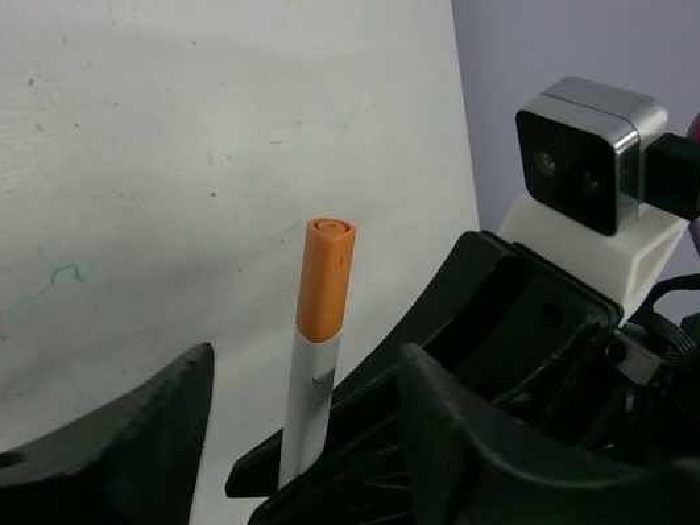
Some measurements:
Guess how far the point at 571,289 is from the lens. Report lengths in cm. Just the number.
17.1
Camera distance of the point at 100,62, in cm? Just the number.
23.9
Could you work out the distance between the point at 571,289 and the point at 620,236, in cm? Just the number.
2.3
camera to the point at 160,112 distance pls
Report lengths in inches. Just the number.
10.5
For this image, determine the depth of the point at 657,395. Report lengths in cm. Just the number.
20.4
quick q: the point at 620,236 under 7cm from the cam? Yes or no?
No.
